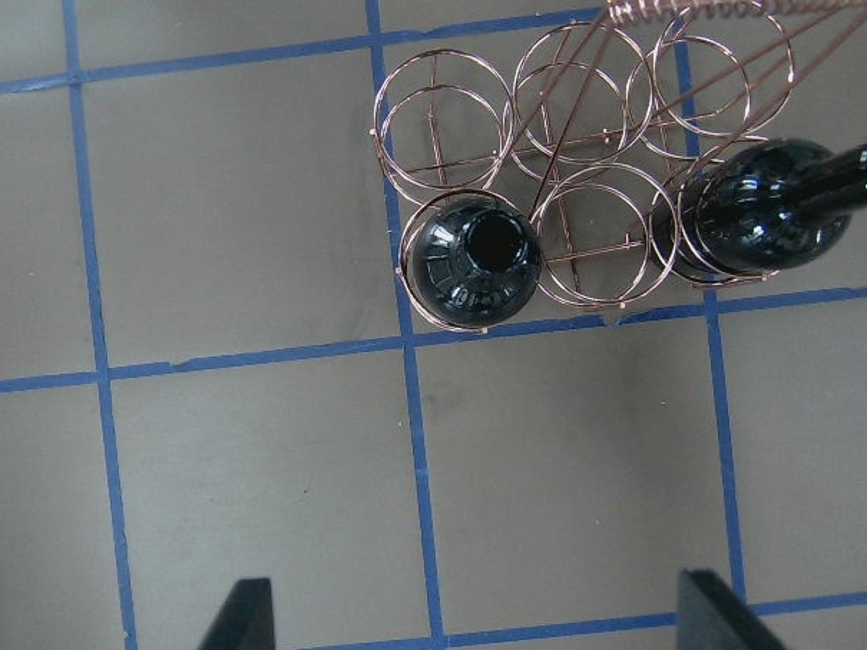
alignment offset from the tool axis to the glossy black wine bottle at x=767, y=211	16.8 cm right, then 11.0 cm up
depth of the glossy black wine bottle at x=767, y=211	34.6 cm
